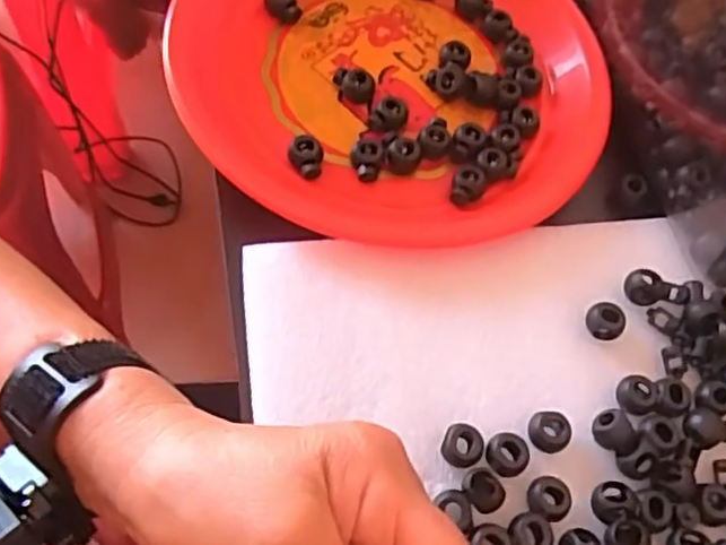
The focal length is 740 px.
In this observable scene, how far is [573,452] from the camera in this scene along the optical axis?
0.31 metres

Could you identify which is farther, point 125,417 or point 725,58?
point 725,58

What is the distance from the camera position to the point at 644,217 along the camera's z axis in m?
0.38

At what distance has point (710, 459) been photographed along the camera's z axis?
314mm

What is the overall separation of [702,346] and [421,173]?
16.0cm

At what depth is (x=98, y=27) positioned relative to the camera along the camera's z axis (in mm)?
1088

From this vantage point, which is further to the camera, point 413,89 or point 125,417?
point 413,89

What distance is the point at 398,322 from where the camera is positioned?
332 millimetres

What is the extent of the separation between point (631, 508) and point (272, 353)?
161mm

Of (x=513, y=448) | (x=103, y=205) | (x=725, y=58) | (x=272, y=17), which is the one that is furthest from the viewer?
(x=103, y=205)

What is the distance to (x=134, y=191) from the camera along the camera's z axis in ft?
3.80

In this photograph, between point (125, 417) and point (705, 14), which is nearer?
point (125, 417)

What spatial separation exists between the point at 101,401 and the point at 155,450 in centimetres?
3.1

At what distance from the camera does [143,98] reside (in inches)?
49.54

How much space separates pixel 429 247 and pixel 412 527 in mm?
146

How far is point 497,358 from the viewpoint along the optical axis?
329mm

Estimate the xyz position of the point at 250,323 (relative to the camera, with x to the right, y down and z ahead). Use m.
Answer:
(-0.049, 0.022, 0.324)

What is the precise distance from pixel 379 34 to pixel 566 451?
248 mm

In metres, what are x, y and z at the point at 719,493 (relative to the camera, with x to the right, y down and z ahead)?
(0.149, 0.092, 0.302)

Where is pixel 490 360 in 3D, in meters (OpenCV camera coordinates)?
(0.057, 0.039, 0.328)

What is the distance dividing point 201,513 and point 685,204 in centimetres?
27.7

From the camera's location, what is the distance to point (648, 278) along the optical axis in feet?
1.13

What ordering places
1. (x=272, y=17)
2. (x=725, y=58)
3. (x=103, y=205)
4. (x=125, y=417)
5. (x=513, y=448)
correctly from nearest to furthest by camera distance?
1. (x=125, y=417)
2. (x=513, y=448)
3. (x=725, y=58)
4. (x=272, y=17)
5. (x=103, y=205)
